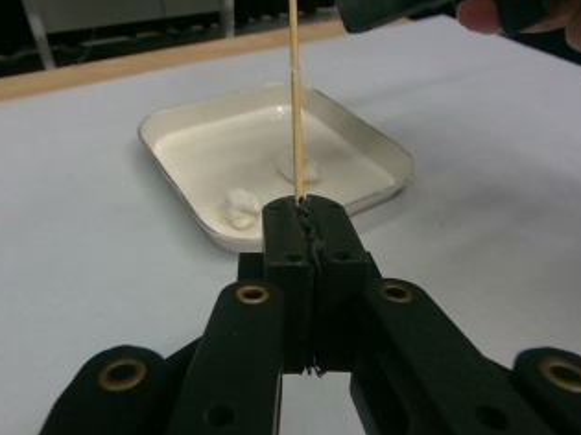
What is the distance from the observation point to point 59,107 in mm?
320

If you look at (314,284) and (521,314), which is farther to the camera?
(521,314)

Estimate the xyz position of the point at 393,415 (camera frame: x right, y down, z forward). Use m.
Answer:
(0.016, 0.031, 0.064)

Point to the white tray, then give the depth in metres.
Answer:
[201,179], 0.263 metres

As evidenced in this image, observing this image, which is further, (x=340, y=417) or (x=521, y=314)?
(x=521, y=314)

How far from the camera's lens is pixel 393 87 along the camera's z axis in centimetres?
39.0

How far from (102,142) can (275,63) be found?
0.670 feet

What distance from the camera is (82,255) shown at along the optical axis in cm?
21.0

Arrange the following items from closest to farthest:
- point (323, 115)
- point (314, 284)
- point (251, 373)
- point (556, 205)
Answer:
1. point (251, 373)
2. point (314, 284)
3. point (556, 205)
4. point (323, 115)

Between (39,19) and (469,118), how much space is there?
1594 mm

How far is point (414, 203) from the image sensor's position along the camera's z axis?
26.7 centimetres

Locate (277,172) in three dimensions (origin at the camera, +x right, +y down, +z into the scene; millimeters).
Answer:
(-9, -31, 275)

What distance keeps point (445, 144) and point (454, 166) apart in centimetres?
2.9

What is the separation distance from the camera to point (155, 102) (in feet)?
1.106

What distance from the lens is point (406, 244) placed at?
23.9 cm

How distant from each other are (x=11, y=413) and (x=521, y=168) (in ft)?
1.116

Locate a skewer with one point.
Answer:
(296, 98)

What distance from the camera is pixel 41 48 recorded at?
4.607ft

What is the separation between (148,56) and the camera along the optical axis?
0.453 metres
